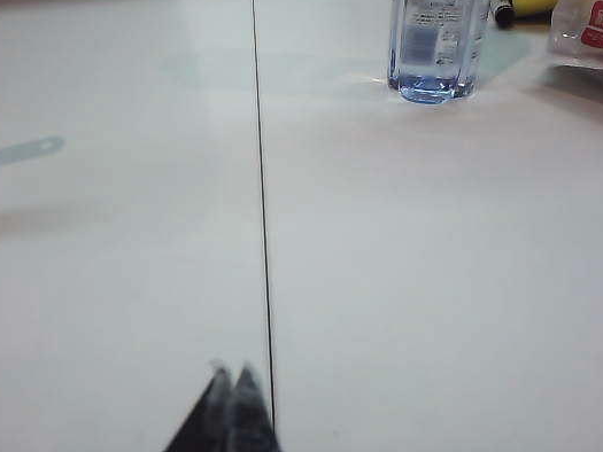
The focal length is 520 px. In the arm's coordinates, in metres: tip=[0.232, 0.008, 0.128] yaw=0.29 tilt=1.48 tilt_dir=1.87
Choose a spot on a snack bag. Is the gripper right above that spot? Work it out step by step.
Snack bag: at (597, 22)
Going straight down, the gripper lands: below the picture
Offset right in the picture ≈ 0.197 m
Offset up in the picture ≈ 0.272 m
Picture right, in the arm's axes = (cos(yaw), sin(yaw)) = (cos(0.29), sin(0.29)) = (0.958, 0.286)
Picture up, in the arm's axes = (-sin(yaw), cos(yaw)) = (-0.286, 0.958)
Move = offset right · picture right + offset up · picture up = 0.197 · (0.958, 0.286) + 0.272 · (-0.286, 0.958) = (0.111, 0.317) m
New position = tip + move = (0.232, 0.008) + (0.111, 0.317) = (0.343, 0.325) m
Distance to move = √(0.111² + 0.317²) = 0.336 m
Lined up (within 0.02 m)? 0.336 ≥ 0.02, so no
